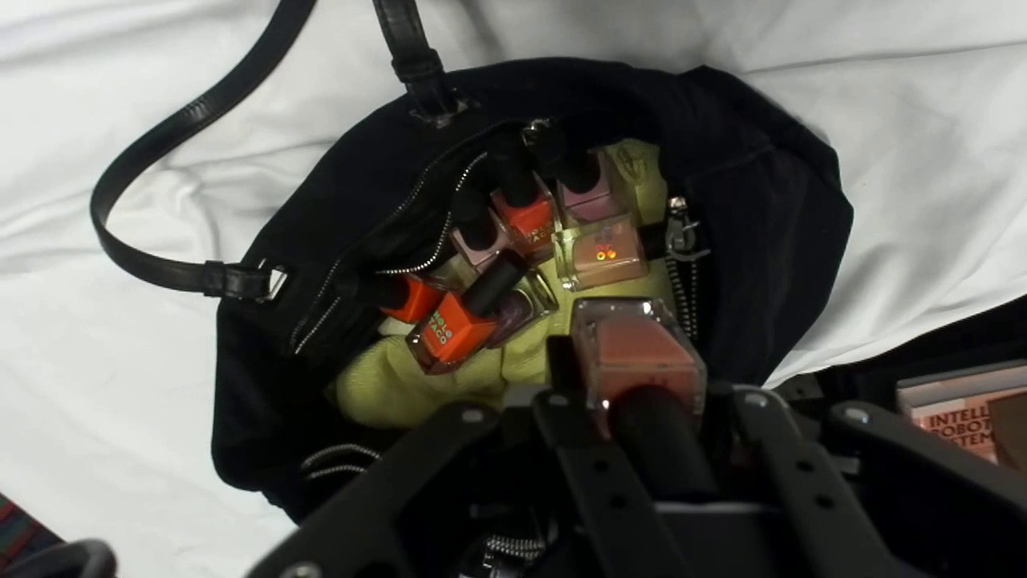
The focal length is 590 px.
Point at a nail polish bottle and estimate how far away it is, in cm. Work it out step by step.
Pixel: (647, 350)
Endpoints: (580, 370), (691, 344)
Size in pixels = sqrt((691 - 580)**2 + (370 - 344)**2) = 114 px
Actual size ~ 2.8 cm
Depth = focal length * actual size / size in pixels = 590 * 2.8 / 114 = 14.5 cm
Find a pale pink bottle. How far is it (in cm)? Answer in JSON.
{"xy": [485, 242], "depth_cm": 28.7}
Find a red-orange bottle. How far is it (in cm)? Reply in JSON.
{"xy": [530, 218], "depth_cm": 28.7}
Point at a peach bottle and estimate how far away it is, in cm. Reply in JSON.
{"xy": [606, 256], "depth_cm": 29.0}
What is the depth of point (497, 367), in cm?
34.5
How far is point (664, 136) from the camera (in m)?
0.199
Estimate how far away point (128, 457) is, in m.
0.531
